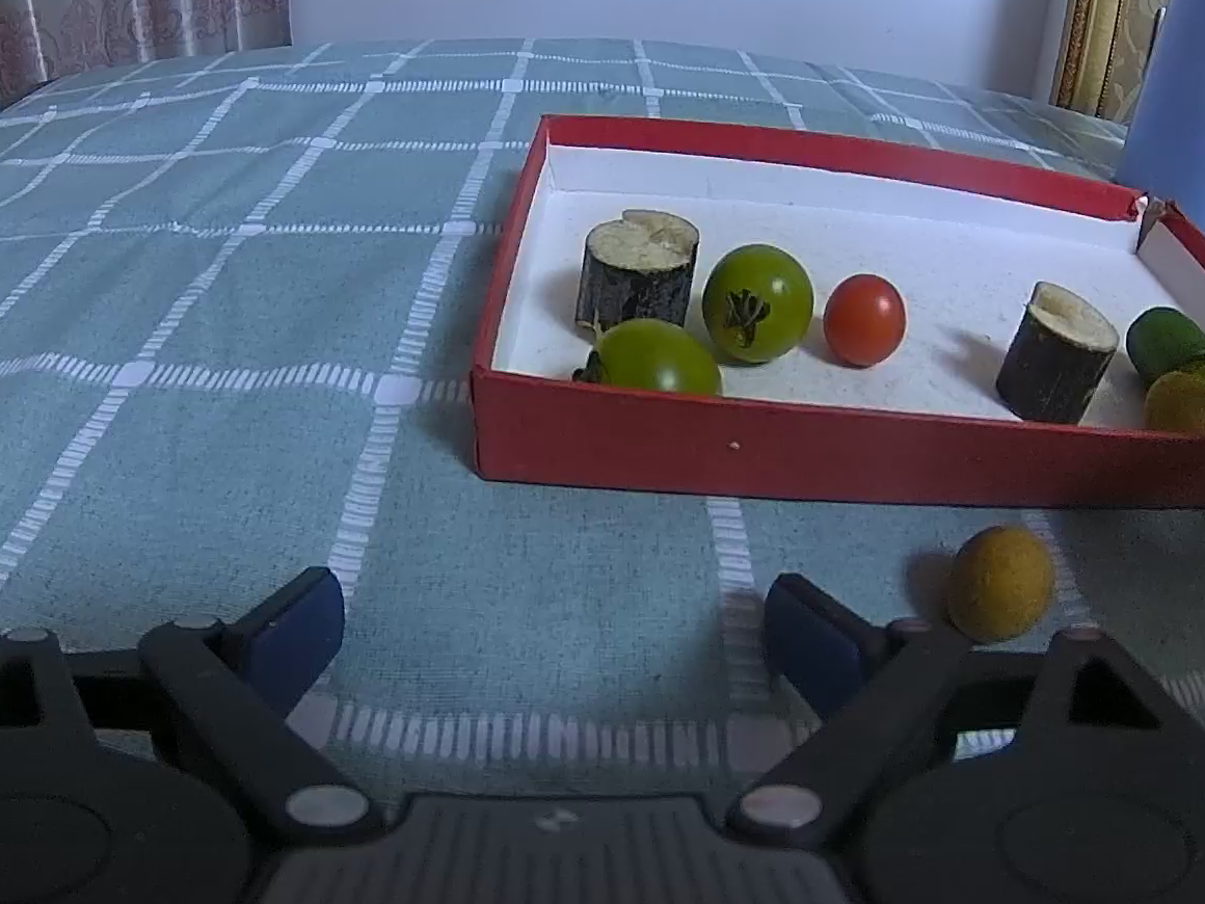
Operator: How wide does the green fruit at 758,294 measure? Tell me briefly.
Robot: It measures about 3.3 cm.
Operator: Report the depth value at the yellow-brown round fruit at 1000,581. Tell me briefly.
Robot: The camera is 14.3 cm from the yellow-brown round fruit at 1000,581.
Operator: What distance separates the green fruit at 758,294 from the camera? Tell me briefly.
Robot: The depth is 21.3 cm.
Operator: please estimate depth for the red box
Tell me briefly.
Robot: Somewhere near 32.1 cm.
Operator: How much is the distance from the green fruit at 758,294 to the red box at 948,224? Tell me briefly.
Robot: approx 17.3 cm
